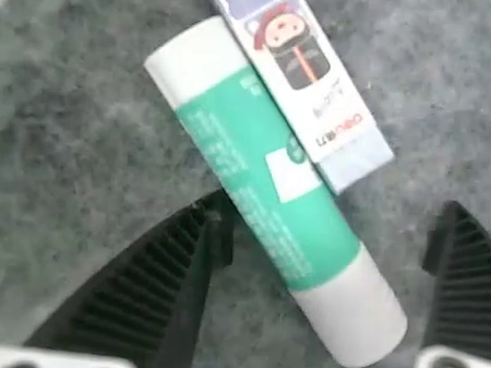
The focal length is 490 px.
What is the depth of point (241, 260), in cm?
12.1
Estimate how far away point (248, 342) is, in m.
0.121
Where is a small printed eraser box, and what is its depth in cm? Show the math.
Position in the image: (288, 55)
Edge pixels: (260, 73), (324, 35)
Size in pixels = sqrt((324 - 260)**2 + (73 - 35)**2) = 74 px
Physical size ~ 1.7 cm
Distance = focal length * physical size / size in pixels = 490 * 1.7 / 74 = 11.3 cm
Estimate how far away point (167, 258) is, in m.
0.101
